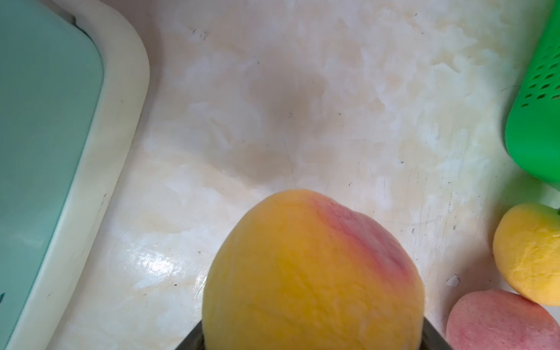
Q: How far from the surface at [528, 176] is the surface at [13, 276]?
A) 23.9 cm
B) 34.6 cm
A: B) 34.6 cm
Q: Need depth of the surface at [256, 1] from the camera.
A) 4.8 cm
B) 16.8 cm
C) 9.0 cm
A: B) 16.8 cm
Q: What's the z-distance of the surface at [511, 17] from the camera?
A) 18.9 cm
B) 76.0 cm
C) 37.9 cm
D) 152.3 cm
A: A) 18.9 cm
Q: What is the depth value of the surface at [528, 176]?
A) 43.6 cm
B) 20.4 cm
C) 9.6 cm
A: B) 20.4 cm
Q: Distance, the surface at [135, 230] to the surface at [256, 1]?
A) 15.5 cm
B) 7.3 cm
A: A) 15.5 cm
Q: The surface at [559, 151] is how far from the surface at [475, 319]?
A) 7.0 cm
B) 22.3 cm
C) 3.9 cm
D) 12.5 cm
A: D) 12.5 cm
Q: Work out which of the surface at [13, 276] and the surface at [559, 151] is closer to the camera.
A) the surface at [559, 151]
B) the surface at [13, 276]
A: B) the surface at [13, 276]
